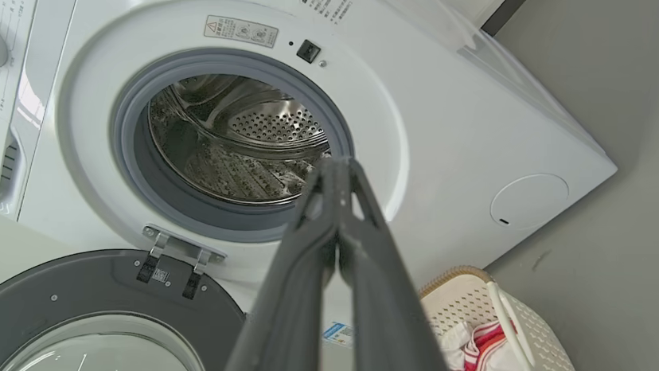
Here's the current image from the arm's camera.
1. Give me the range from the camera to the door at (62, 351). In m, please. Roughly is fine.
0.54 m
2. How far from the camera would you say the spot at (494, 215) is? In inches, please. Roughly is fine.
24 in
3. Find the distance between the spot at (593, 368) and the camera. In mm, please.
511 mm
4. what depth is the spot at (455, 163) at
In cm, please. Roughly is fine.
53 cm
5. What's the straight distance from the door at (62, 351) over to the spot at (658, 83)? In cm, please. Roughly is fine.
93 cm
